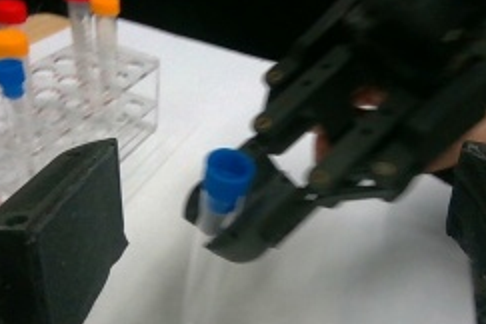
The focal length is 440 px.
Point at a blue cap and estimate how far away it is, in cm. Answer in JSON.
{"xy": [229, 165], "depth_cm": 15.7}
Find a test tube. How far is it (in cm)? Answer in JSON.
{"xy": [103, 1], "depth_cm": 33.0}
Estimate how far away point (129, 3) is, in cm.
126.5
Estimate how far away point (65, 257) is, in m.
0.078
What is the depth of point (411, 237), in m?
0.342
